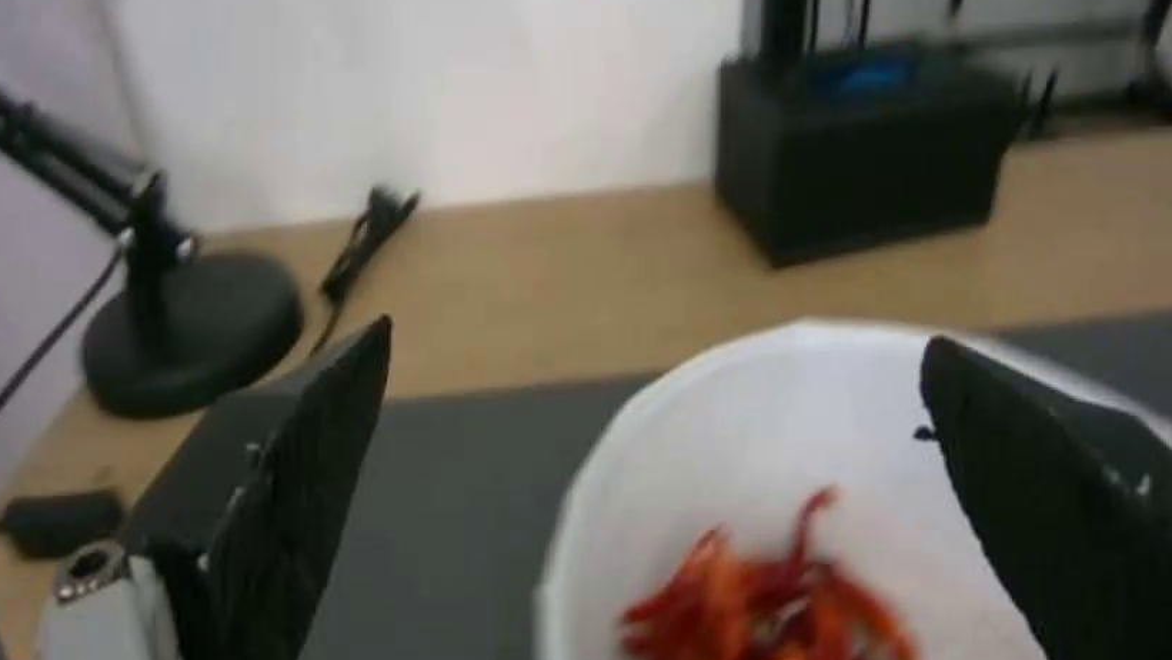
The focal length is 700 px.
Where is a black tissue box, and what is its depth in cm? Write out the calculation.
Position in the image: (851, 149)
Endpoints: (717, 167), (1013, 137)
Apparent span = √((1013 − 717)² + (167 − 137)²) = 298 px
Real span ≈ 22.6 cm
Distance from the camera = focal length × real span / apparent span = 700 × 22.6 / 298 = 53.1 cm
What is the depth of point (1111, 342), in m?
0.451
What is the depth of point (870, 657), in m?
0.283
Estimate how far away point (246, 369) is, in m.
0.463
